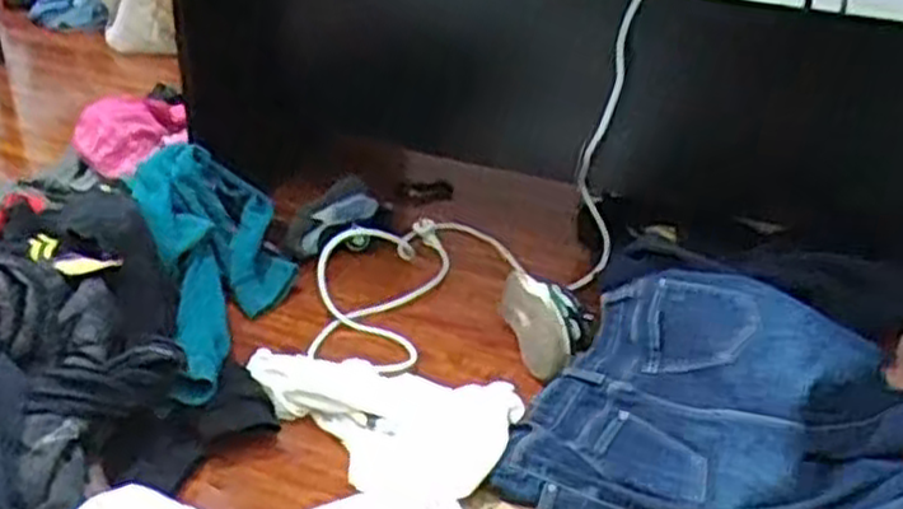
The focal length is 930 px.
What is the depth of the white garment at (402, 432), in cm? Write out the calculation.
Endpoints: (246, 368), (524, 410)
Actual size ≈ 32.9 cm
Apparent size = √((524 - 246)² + (410 - 368)²) = 281 px
Depth = focal length × actual size / apparent size = 930 × 32.9 / 281 = 108.9 cm
